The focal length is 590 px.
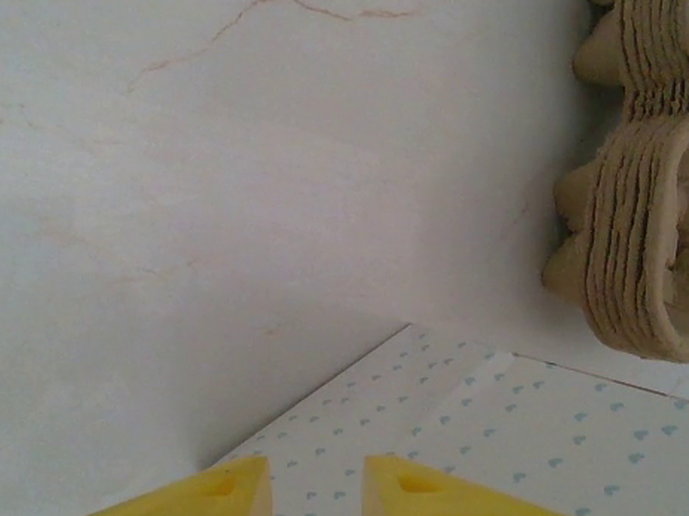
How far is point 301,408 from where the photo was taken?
233 mm

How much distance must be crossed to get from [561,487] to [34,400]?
0.17m

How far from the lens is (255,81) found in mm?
223

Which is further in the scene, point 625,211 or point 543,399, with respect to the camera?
point 625,211

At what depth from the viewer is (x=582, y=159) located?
1.019 ft

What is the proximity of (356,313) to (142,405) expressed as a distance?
3.71 inches

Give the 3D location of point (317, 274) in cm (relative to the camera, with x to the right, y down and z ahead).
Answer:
(-1.1, 0.7, 24.0)

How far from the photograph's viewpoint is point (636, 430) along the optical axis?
0.484ft

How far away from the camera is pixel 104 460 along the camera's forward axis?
0.20 m

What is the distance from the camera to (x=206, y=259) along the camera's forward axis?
0.22 metres

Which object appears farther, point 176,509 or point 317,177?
point 317,177

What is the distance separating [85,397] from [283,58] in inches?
5.77

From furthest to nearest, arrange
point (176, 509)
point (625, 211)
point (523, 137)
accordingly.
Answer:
1. point (523, 137)
2. point (625, 211)
3. point (176, 509)

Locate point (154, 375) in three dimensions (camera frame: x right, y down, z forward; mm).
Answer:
(-70, 43, 210)

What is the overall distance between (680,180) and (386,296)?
148mm

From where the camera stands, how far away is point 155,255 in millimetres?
208

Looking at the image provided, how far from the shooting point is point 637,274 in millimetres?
233

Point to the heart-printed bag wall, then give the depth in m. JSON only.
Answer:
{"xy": [545, 446], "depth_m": 0.156}
